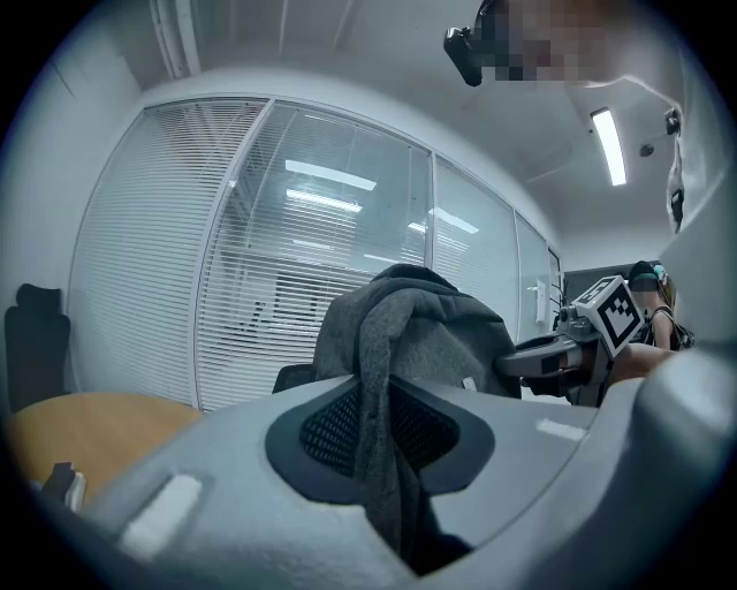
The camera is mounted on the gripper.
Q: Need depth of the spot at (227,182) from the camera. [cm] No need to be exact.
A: 54 cm
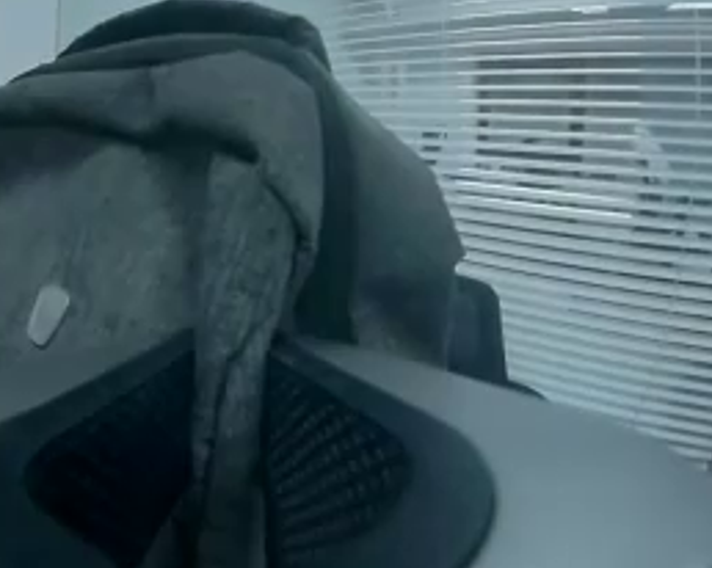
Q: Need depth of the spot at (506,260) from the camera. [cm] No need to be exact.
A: 67 cm
